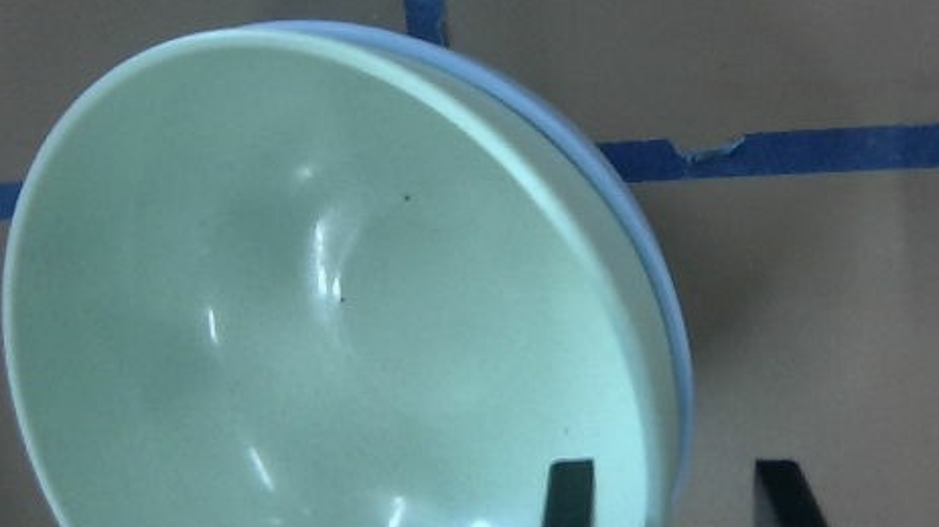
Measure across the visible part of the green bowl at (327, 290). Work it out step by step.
Real size ~ 13.3 cm
Opposite edges: (7, 344), (684, 344)
Size in the image = 684 - 7 = 677 px
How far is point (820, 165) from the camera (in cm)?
20.8
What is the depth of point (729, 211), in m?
0.21
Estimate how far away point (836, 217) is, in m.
0.21
